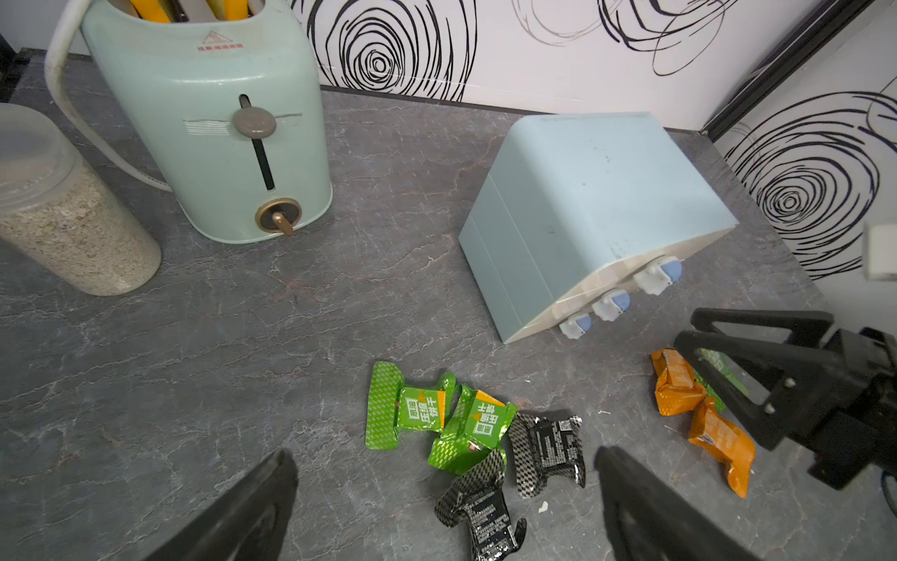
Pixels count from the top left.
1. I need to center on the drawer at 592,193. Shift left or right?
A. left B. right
B
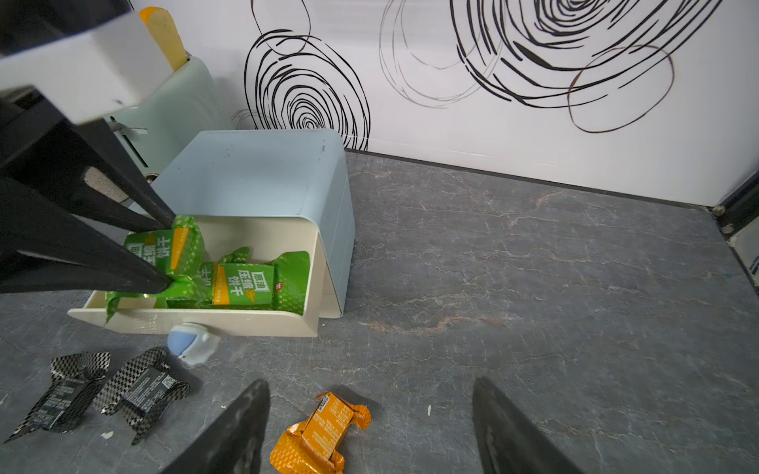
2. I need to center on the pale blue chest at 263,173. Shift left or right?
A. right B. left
B
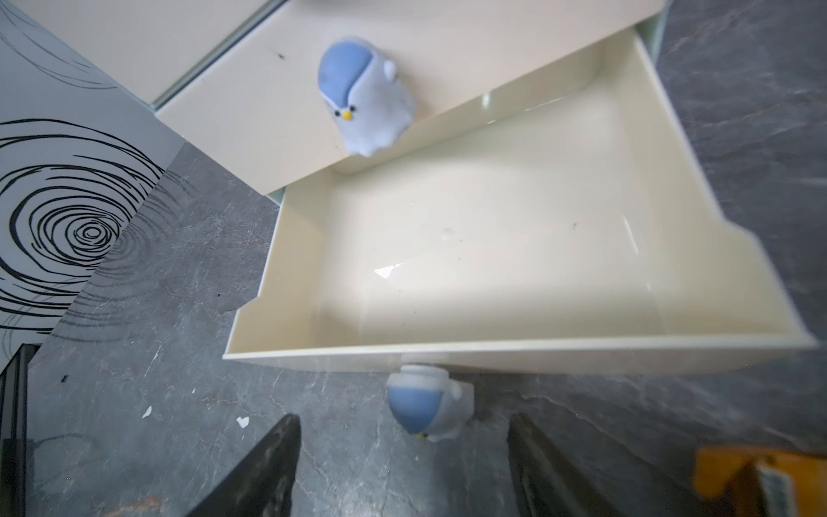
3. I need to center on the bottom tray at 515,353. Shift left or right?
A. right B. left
A
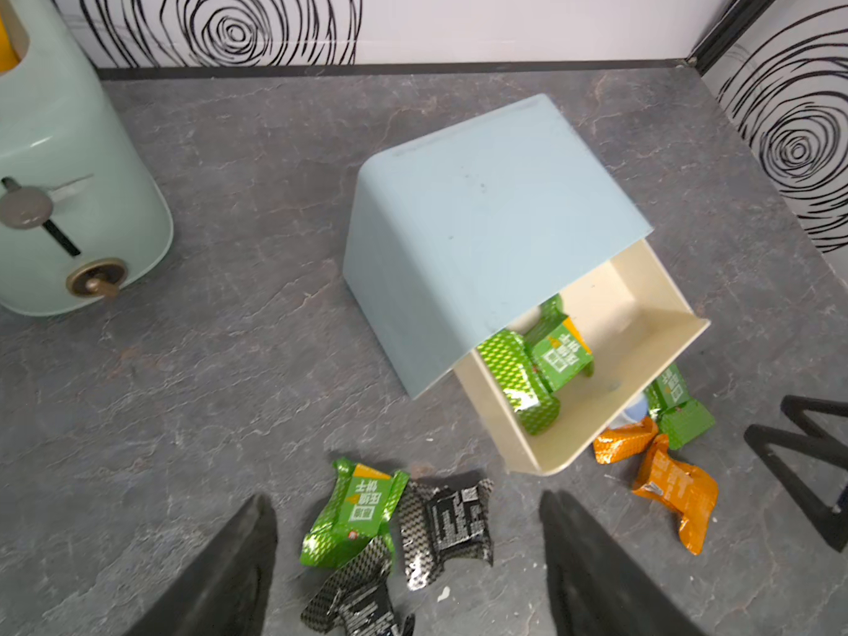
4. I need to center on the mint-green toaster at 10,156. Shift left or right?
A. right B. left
B
